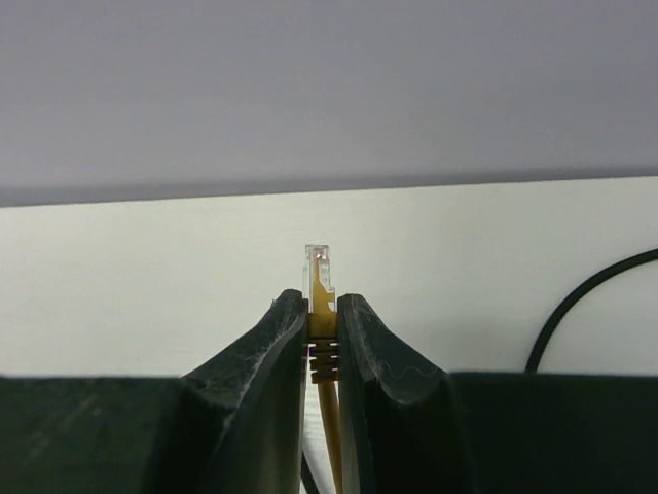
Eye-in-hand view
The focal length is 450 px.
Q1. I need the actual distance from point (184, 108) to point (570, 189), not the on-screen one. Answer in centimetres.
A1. 23.3

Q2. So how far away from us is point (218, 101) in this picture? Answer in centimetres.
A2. 22.6

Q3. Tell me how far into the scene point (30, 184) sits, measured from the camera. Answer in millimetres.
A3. 324

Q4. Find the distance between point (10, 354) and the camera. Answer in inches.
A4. 12.1

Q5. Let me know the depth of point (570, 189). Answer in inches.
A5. 10.9

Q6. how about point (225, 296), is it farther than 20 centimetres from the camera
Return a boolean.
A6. true

